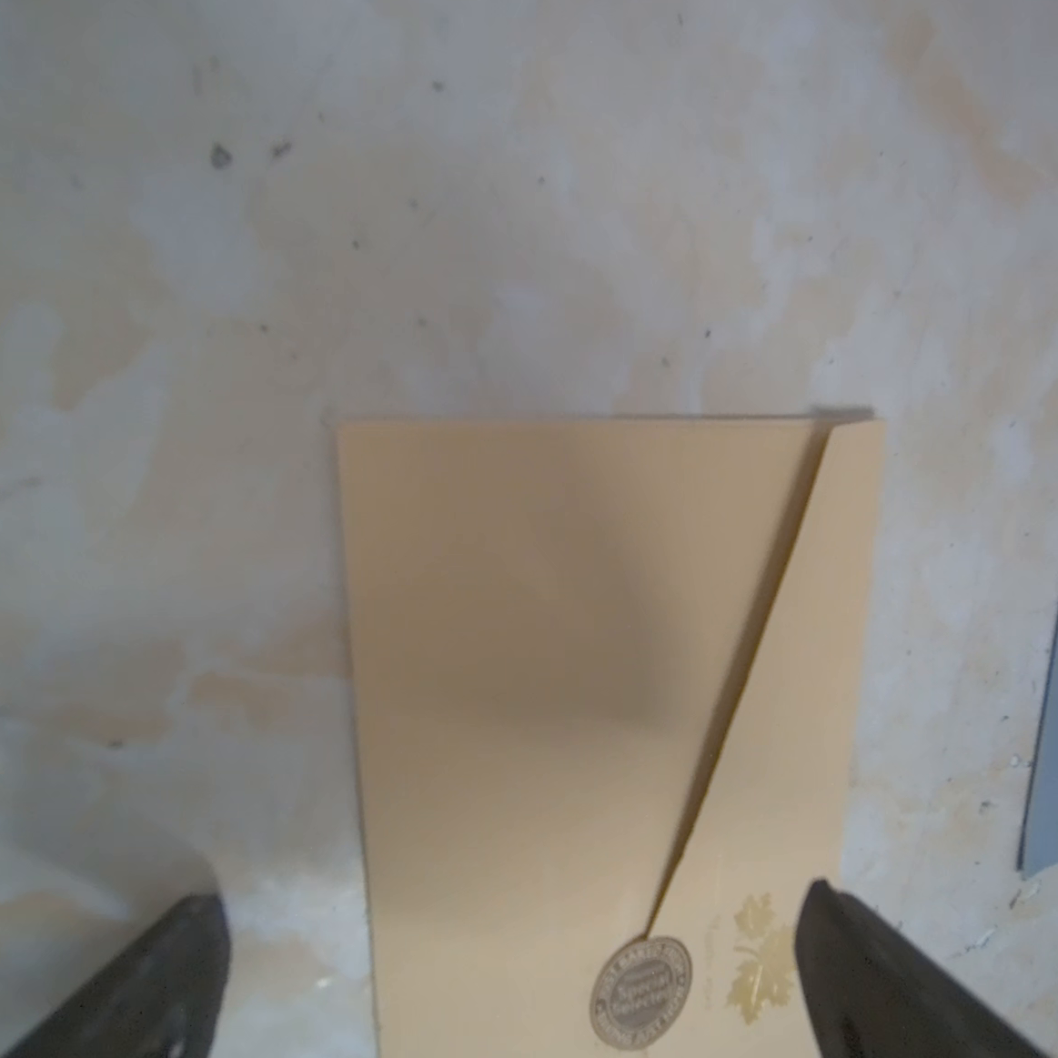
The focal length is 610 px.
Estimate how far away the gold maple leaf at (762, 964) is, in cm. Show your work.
Actual span ≈ 3.0 cm
Edges: (757, 1018), (769, 894)
Apparent span = √((769 − 757)² + (1018 − 894)²) = 125 px
Depth = focal length × actual span ÷ apparent span = 610 × 3.0 ÷ 125 = 14.6 cm
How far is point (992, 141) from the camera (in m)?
0.124
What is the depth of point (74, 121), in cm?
7.2
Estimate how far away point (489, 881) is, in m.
0.111
